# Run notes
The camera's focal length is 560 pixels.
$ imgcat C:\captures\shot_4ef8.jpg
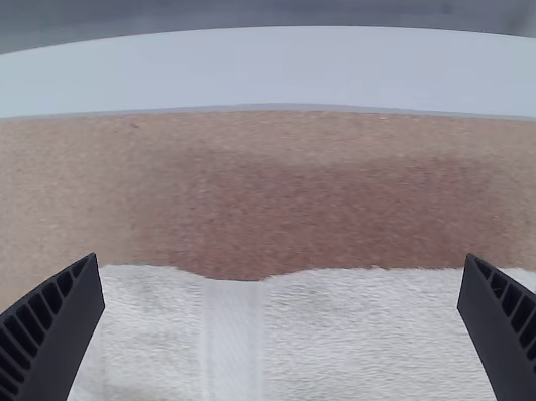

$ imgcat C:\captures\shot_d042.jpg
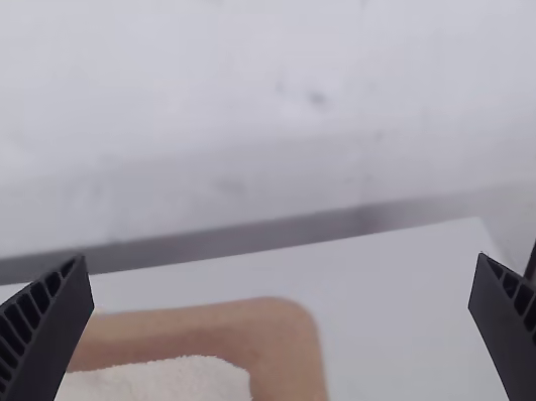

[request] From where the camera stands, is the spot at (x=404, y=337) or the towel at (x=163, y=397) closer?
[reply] the towel at (x=163, y=397)
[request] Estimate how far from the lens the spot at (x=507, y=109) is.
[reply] ~75.2 centimetres
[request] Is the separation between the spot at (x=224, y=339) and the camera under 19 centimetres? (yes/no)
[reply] no
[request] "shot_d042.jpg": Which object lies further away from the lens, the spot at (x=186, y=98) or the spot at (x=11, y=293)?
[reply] the spot at (x=186, y=98)
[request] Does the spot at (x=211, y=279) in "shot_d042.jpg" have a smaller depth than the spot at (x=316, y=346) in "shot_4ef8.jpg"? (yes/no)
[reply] no
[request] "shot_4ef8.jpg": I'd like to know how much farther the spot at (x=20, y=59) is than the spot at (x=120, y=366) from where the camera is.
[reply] ~5.4 centimetres
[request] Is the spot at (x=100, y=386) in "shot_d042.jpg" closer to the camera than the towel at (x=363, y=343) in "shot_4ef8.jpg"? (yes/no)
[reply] no
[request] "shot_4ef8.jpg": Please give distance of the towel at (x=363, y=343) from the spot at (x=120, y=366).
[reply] ~12.6 centimetres
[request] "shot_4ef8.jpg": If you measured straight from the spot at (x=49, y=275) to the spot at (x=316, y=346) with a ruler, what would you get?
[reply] ~15.0 centimetres
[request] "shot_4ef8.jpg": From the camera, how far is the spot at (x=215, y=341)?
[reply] ~26.9 centimetres
